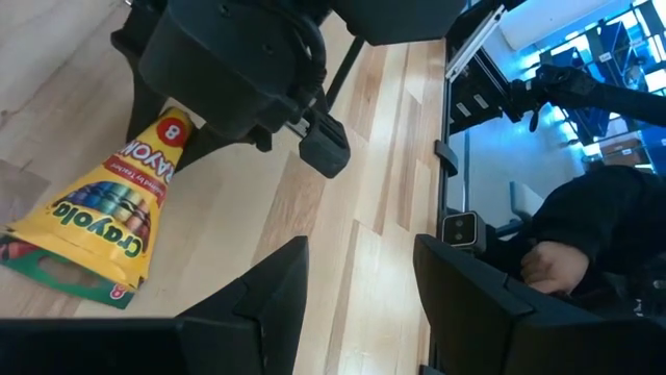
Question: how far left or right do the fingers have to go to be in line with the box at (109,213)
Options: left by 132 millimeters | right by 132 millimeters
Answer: left by 132 millimeters

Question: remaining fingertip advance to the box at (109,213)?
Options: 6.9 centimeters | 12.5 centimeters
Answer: 6.9 centimeters

